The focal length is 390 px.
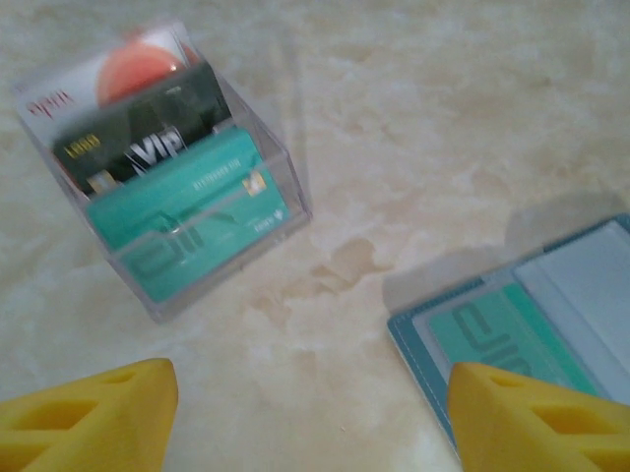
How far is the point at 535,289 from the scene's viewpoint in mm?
197

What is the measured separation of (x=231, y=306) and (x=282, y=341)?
0.111 feet

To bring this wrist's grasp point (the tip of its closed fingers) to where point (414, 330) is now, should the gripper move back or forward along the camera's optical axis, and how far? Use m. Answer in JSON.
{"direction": "forward", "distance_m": 0.094}

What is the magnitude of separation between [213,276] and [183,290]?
1.7 centimetres

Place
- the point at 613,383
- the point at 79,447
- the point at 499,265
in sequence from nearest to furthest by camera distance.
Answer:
the point at 79,447
the point at 613,383
the point at 499,265

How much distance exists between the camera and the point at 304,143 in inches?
10.56

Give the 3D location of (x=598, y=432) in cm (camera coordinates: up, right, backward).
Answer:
(-3.2, 4.9, -6.4)

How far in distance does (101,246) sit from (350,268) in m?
0.126

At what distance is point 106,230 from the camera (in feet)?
0.595

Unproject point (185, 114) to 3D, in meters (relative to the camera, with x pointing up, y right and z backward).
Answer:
(0.068, -0.067, -0.209)

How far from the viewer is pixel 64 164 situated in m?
0.188

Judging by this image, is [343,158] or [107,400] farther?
[343,158]

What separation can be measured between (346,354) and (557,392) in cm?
12.6

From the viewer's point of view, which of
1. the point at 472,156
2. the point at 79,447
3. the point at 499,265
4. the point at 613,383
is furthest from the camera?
the point at 472,156

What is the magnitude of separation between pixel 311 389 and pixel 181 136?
15.0 cm

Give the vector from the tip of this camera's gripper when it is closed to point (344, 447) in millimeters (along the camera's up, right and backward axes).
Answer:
(-58, 15, -77)

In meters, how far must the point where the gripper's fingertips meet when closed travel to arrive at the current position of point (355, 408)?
0.098

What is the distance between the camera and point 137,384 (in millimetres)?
76

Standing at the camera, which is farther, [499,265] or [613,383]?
[499,265]

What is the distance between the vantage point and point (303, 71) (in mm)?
310

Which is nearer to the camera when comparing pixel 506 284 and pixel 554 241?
pixel 506 284

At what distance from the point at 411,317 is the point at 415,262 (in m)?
0.038

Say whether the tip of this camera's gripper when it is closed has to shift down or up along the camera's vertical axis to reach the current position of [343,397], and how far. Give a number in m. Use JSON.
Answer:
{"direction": "down", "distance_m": 0.040}

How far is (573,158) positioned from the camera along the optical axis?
0.252m

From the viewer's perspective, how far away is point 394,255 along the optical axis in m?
0.220

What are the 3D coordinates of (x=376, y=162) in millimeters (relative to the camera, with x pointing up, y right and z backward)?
(51, 45, -256)

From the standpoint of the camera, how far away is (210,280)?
0.692 feet
